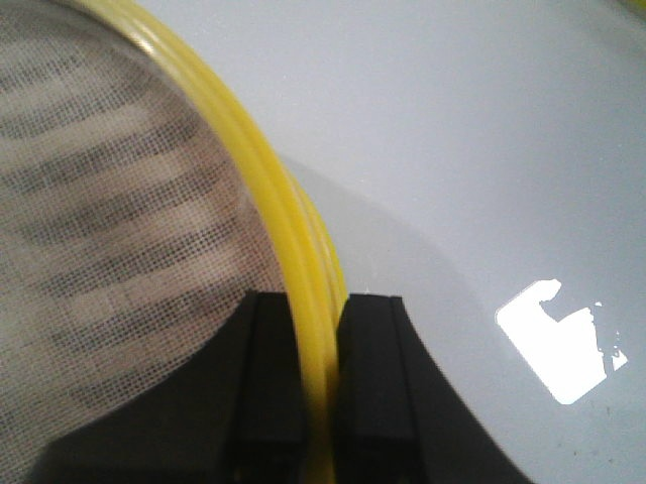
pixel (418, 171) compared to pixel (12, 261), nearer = Pixel (12, 261)
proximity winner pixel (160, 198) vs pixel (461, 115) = Pixel (160, 198)
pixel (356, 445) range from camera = 2.9 in
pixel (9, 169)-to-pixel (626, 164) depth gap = 2.4 in
